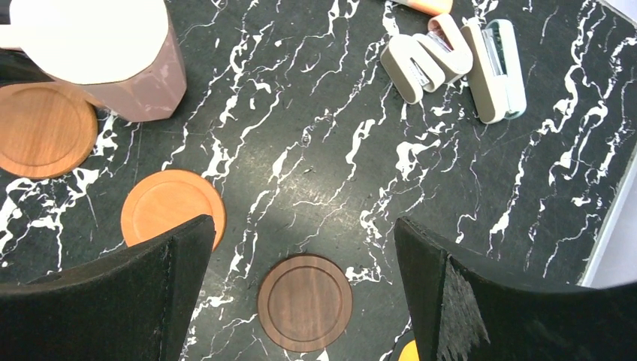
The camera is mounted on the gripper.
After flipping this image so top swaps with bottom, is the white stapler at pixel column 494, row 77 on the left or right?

Right

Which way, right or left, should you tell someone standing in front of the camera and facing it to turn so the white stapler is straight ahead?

Left

